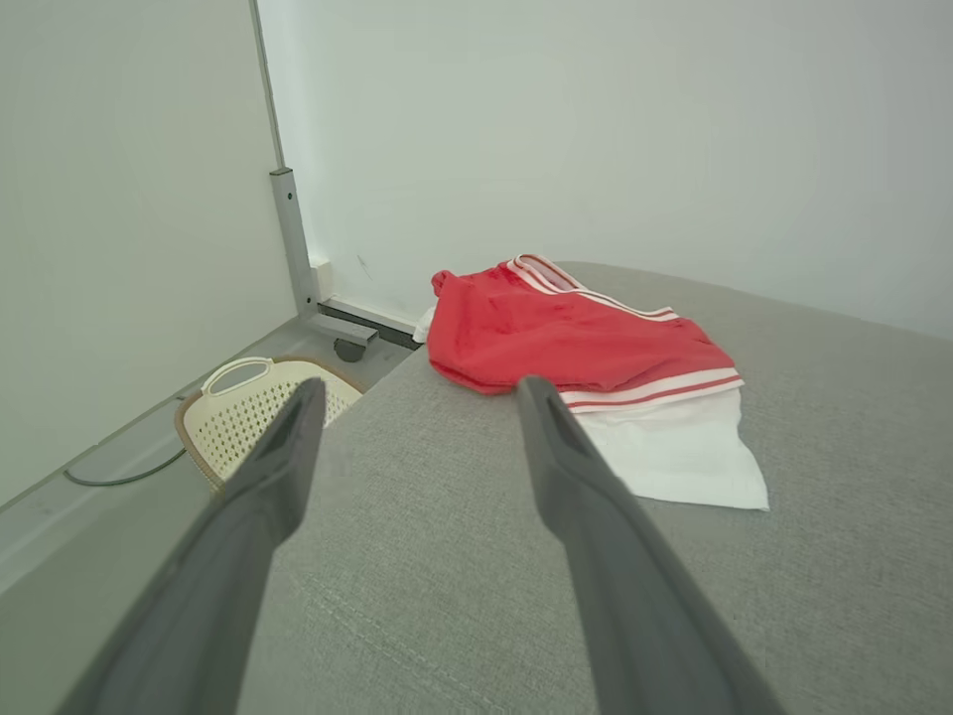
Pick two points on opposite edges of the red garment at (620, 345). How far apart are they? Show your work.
Actual span ≈ 22.2 cm
Edge pixels: (436, 310), (733, 367)
Span in the image = √((733 − 436)² + (367 − 310)²) = 302 px
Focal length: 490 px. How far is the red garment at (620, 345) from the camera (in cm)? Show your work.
Depth = focal length × actual span ÷ span in the image = 490 × 22.2 ÷ 302 = 36.0 cm
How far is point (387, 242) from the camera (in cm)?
95.0
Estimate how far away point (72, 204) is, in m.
0.63
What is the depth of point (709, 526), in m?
0.27
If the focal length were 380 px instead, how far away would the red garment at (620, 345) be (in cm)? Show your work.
Depth = focal length × actual span ÷ span in the image = 380 × 22.2 ÷ 302 = 27.9 cm
